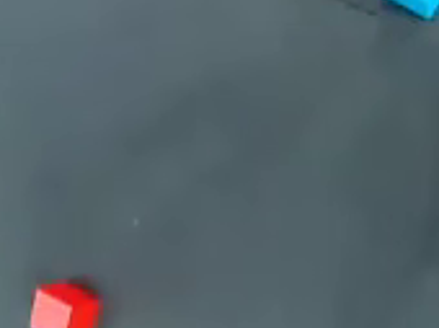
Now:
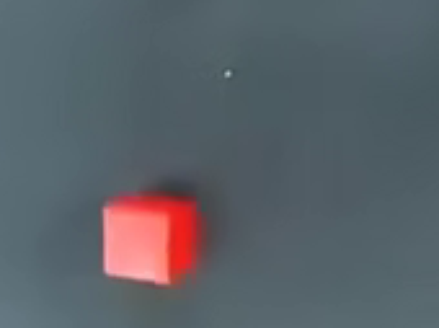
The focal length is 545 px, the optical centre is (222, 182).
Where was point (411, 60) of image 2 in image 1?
[252, 249]
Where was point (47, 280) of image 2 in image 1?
[3, 313]
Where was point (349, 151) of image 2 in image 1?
[198, 296]
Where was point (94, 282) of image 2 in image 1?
[31, 325]
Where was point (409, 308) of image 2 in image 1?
out of view
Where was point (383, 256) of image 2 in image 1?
out of view
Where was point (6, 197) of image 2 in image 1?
out of view
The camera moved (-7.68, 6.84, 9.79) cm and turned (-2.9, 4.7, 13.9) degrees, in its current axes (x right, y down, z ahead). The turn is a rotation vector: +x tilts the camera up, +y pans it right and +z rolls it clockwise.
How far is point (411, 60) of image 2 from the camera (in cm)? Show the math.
Match in image 1: (252, 249)
Lens distortion: too large to triangulate
Depth by eye ≈ 20.4 cm
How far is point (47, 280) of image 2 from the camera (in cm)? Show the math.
Match in image 1: (3, 313)
Lens distortion: too large to triangulate
Depth by eye ≈ 26.8 cm
